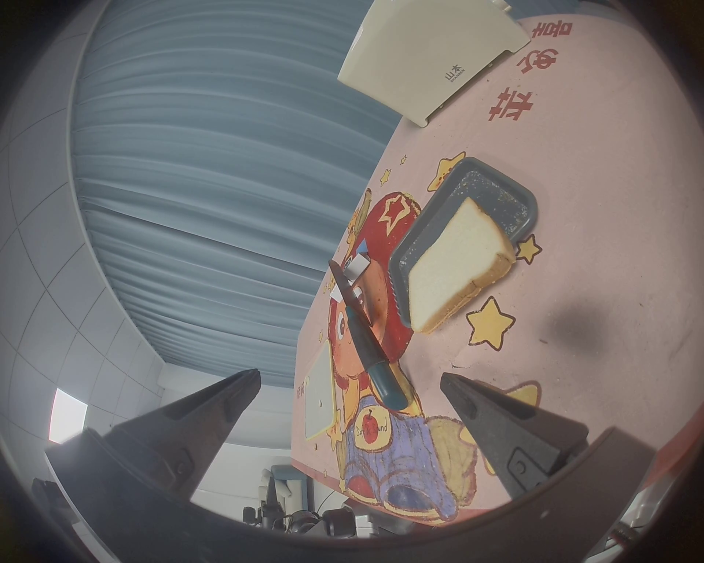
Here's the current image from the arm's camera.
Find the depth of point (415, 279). 17.2 centimetres
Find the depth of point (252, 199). 93.9 centimetres
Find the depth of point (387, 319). 23.8 centimetres
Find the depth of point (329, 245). 115.3 centimetres
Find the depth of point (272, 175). 82.3 centimetres
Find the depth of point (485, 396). 6.0 centimetres
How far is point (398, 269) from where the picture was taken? 23.3 centimetres
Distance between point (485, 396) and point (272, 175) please 105.1 centimetres
